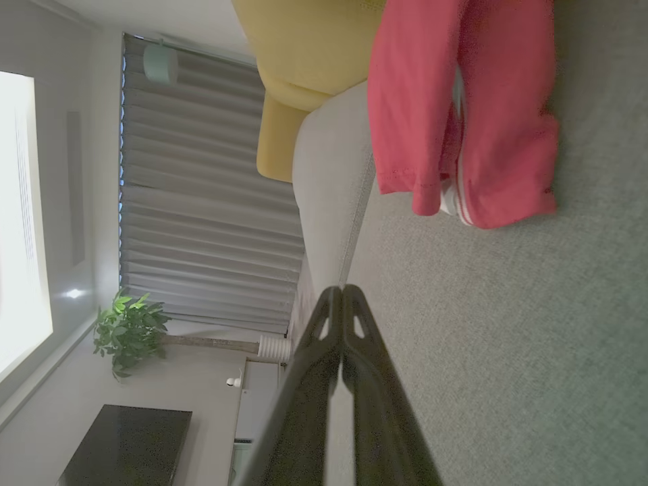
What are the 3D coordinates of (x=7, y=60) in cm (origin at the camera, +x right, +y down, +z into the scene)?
(-217.5, -125.5, 235.0)

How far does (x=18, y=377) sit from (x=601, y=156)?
395.7 cm

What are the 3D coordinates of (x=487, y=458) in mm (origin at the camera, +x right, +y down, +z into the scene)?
(79, 104, 148)

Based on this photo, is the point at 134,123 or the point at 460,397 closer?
the point at 460,397

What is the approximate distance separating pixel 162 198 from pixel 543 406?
13.503 ft

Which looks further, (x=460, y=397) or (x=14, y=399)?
(x=14, y=399)

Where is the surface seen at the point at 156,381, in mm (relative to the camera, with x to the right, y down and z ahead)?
(-1626, 1350, 3183)

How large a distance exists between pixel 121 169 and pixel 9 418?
2.416 m

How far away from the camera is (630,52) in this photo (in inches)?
4.76

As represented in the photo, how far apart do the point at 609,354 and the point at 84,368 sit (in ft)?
13.427

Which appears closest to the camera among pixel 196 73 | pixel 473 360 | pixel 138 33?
pixel 473 360

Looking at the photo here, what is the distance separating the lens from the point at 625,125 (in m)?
0.118

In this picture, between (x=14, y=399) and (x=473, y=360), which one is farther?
(x=14, y=399)

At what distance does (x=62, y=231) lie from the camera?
3207 millimetres

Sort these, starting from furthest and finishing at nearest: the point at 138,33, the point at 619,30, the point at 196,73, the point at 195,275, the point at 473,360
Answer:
the point at 195,275, the point at 196,73, the point at 138,33, the point at 473,360, the point at 619,30

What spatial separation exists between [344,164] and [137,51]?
11.824 ft

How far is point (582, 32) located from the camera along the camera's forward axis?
14.4cm

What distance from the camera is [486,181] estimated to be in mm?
157

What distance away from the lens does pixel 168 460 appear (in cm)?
239.8

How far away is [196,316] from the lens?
418.9cm

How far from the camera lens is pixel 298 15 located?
1.918 feet

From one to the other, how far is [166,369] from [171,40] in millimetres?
3144

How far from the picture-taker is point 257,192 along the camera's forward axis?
12.677 feet
